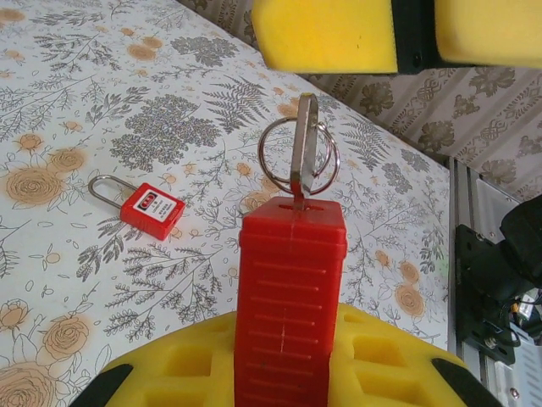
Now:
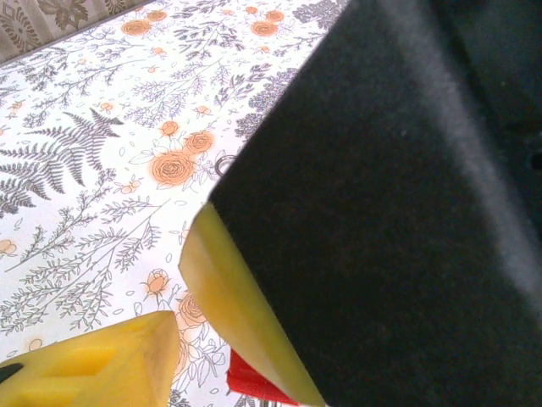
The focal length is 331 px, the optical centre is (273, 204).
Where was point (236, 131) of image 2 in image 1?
[112, 150]
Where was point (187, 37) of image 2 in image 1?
[52, 46]
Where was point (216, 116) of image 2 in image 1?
[88, 134]
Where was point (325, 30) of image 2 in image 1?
[202, 64]
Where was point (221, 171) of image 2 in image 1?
[95, 191]
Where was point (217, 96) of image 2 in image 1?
[89, 113]
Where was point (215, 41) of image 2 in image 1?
[87, 55]
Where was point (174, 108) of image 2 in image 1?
[35, 121]
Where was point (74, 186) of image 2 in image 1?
out of view
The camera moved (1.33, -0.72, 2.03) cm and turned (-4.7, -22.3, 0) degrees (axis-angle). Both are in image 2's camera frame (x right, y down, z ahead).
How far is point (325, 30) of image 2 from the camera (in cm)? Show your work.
Match in image 1: (202, 64)
Lens distortion: small
Without the rotation = (202, 64) rotated by (4.7, 22.3, 0) degrees = (332, 32)
Disparity in x = 332 − 325 = 7 px, too small to triangulate
Estimated depth ≈ 49.4 cm
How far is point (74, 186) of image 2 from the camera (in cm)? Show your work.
Match in image 1: out of view, so can't triangulate
Estimated depth ≈ 30.9 cm
